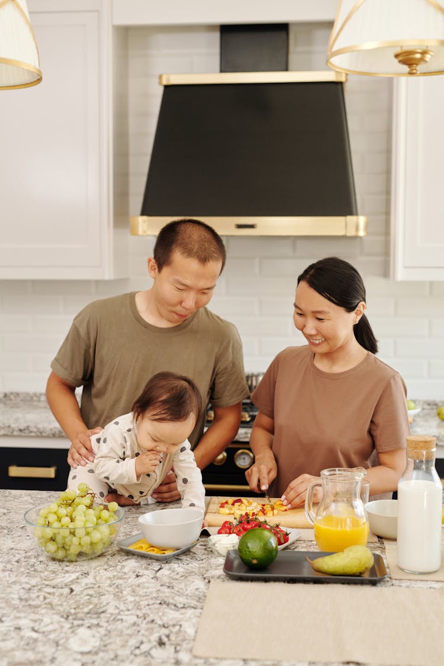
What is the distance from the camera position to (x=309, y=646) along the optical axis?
47.0 inches

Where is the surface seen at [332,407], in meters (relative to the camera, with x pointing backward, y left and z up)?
(-2.12, -0.32, -0.21)

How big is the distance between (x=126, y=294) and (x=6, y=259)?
1.12 m

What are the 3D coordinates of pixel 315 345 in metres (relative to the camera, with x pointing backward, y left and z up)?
(-2.10, -0.26, -0.04)

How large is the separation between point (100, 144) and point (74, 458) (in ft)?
5.68

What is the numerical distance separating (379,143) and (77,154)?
4.60 ft

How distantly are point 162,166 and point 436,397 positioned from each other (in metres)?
1.69

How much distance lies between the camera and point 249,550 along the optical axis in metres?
1.48

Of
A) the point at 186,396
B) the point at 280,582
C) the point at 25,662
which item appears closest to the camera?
the point at 25,662

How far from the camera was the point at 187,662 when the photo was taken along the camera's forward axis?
115 cm

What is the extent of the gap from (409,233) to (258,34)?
1.15 m

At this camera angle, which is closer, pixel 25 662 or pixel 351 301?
pixel 25 662

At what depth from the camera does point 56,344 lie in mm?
3693

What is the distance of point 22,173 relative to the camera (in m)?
3.25

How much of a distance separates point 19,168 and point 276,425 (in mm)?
1778

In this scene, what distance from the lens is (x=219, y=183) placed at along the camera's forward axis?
3.17 metres

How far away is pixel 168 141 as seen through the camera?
323cm

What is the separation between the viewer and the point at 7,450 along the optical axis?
3.12 metres

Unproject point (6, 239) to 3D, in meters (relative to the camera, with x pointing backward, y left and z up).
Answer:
(-3.29, 0.96, 0.42)

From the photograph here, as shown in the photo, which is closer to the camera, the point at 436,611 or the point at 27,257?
the point at 436,611

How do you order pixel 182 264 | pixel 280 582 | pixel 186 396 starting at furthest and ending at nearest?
1. pixel 182 264
2. pixel 186 396
3. pixel 280 582

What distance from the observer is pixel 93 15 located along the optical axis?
125 inches

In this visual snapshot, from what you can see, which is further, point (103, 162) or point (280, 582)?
point (103, 162)
